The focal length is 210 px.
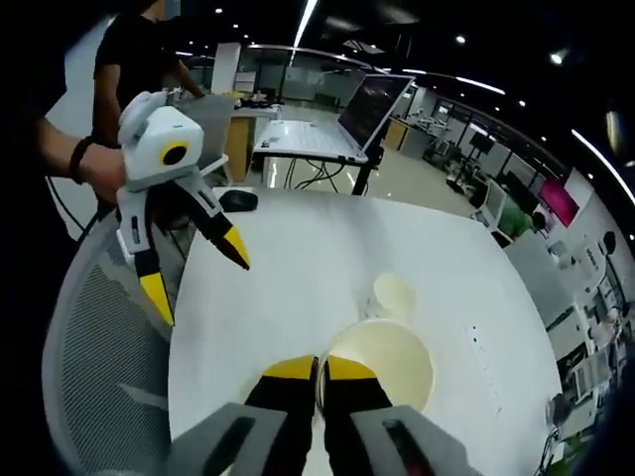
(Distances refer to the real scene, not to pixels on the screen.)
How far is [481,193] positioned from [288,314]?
4012 millimetres

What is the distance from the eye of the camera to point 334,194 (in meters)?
0.61

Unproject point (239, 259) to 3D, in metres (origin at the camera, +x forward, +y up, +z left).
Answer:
(0.228, -0.006, 0.090)

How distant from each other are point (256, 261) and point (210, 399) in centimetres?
25.7

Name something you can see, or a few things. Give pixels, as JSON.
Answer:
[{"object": "held cup", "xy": [390, 363]}]

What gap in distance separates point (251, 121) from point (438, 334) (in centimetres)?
192.8

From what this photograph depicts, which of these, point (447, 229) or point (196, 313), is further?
point (447, 229)

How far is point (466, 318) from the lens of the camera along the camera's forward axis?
395 millimetres

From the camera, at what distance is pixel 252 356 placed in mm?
263

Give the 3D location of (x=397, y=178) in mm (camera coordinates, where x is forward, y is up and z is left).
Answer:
(2682, 1071, -1127)

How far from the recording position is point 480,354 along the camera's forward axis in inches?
13.00

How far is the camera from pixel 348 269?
41.8 cm

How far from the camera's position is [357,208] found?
58.3 centimetres

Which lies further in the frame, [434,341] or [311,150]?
[311,150]

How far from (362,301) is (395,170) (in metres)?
3.17

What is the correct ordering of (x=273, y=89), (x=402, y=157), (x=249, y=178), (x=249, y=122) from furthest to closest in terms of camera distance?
(x=273, y=89) → (x=402, y=157) → (x=249, y=178) → (x=249, y=122)

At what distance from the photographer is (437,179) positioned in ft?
10.91

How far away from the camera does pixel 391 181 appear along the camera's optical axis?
2.54 m
